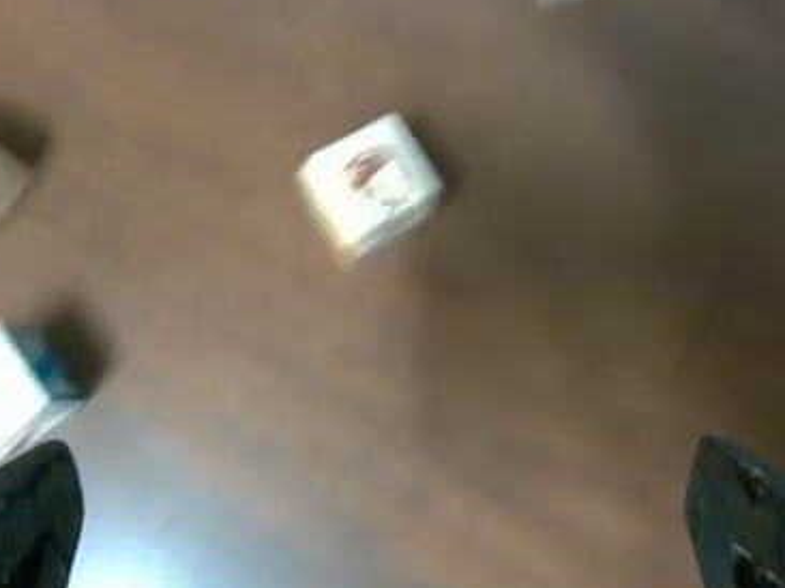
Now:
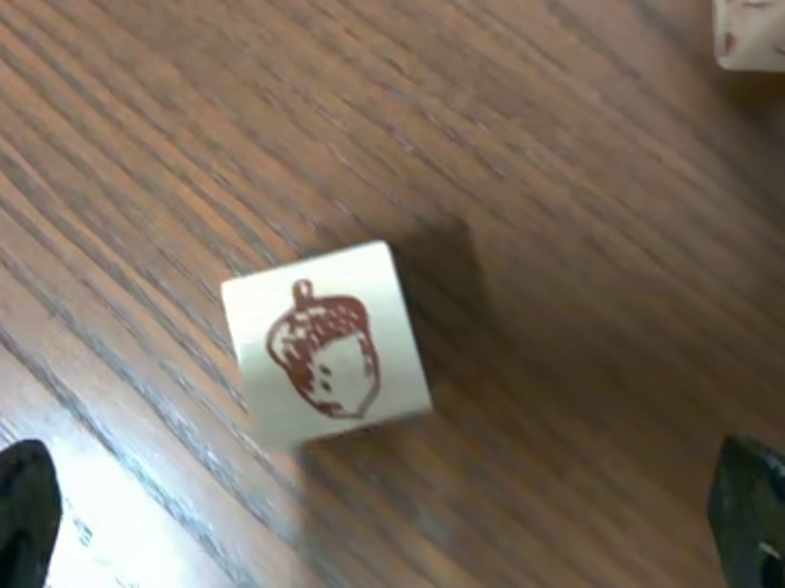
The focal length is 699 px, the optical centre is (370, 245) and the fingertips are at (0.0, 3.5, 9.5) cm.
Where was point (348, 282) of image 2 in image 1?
[381, 138]
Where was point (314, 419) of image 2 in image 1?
[379, 209]
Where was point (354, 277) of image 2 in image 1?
[384, 135]
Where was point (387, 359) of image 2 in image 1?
[414, 171]
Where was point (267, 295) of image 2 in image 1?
[334, 159]
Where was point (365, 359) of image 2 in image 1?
[401, 173]
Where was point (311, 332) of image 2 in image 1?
[365, 166]
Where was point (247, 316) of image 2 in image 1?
[322, 174]
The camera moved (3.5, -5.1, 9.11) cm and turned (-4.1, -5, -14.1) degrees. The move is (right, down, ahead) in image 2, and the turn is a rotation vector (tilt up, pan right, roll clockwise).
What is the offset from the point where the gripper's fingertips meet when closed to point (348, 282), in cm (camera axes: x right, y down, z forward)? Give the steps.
In image 1: (381, 138)
Lens distortion: small
Without the rotation = (381, 138) rotated by (4.1, 5, 14.1) degrees = (475, 99)
Shift in y = 99 - 282 = -183 px
Pixels from centre = 99 - 245 = -146 px
Depth = (focal length × move down - pixels from centre × move ahead) / shift = (699 × (-5.1) - (-146) × 9.11) / (-183) = (-3564.9 - (-1330.06)) / (-183) = -2234.84 / (-183) = 12.2 cm
Right of the camera = (x - centre x) × depth / focal length = (348 - 370) × 12.2 / 699 = -0.4 cm
Down from the camera = (y - centre y) × depth / focal length = (282 - 245) × 12.2 / 699 = 0.6 cm
Offset = (right, down, depth) - fingertips = (-0.4, 0.6, 12.2) - (0.0, 3.5, 9.5) = (-0.4, -2.9, 2.7) cm
Between the fingers? no
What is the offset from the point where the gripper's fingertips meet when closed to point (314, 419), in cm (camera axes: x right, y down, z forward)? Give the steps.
In image 1: (379, 209)
Lens distortion: small
Without the rotation = (379, 209) rotated by (4.1, 5, 14.1) degrees = (455, 170)
Shift in y = 170 - 419 = -249 px
Pixels from centre = 170 - 245 = -75 px
Depth = (focal length × move down - pixels from centre × move ahead) / shift = (699 × (-5.1) - (-75) × 9.11) / (-249) = (-3564.9 - (-683.25)) / (-249) = -2881.65 / (-249) = 11.6 cm
Right of the camera = (x - centre x) × depth / focal length = (314 - 370) × 11.6 / 699 = -0.9 cm
Down from the camera = (y - centre y) × depth / focal length = (419 - 245) × 11.6 / 699 = 2.9 cm
Offset = (right, down, depth) - fingertips = (-0.9, 2.9, 11.6) - (0.0, 3.5, 9.5) = (-0.9, -0.6, 2.1) cm
Between the fingers? no
